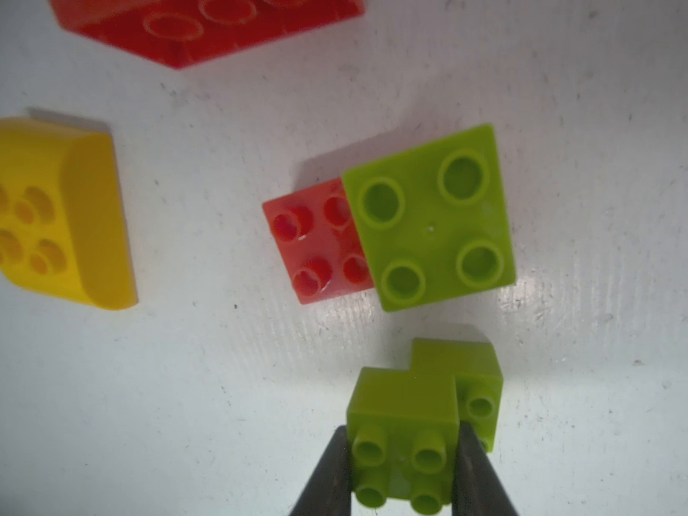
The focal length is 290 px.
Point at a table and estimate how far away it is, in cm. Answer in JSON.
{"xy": [624, 179], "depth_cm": 8.6}
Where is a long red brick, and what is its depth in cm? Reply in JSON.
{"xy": [204, 27], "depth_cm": 7.8}
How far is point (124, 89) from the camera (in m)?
0.093
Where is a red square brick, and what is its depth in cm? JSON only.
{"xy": [311, 241], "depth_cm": 8.5}
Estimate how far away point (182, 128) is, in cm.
9.5
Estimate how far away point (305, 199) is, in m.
0.081
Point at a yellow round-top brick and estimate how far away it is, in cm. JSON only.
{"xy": [43, 210], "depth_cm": 9.0}
